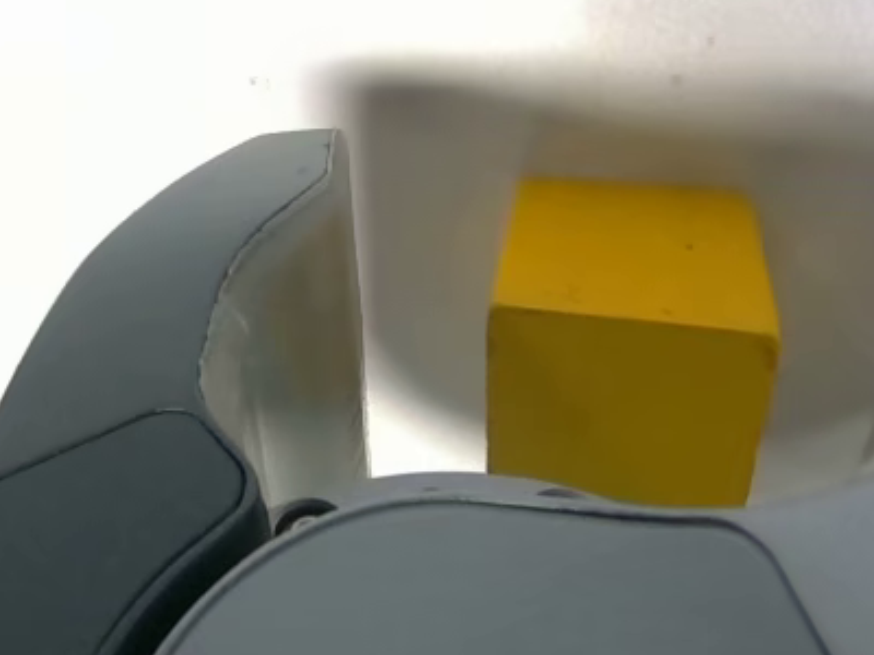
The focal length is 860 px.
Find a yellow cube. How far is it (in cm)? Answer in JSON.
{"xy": [634, 343], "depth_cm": 11.7}
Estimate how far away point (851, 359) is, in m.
0.15
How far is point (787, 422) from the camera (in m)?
0.17
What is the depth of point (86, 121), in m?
0.18
